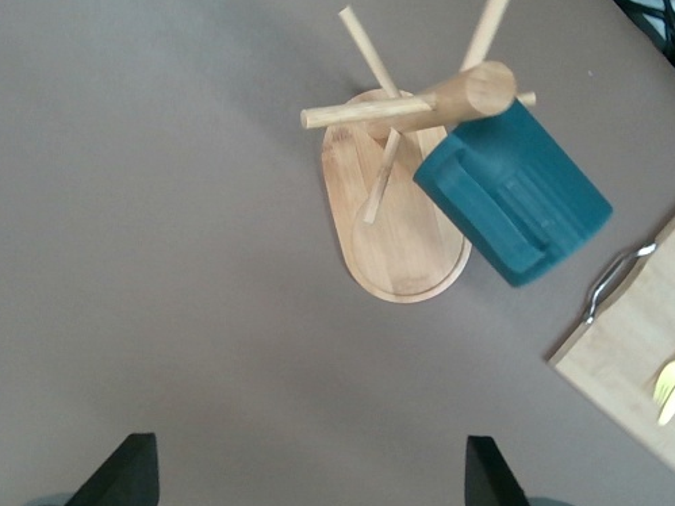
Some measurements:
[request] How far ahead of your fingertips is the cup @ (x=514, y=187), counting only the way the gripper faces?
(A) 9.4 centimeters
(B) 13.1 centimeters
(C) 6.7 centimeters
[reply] B
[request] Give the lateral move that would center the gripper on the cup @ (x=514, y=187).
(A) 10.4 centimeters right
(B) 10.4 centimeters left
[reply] A
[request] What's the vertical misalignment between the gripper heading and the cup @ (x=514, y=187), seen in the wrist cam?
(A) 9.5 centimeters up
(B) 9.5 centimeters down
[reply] A
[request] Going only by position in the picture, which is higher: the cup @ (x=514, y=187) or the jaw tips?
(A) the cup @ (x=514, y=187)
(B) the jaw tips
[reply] A
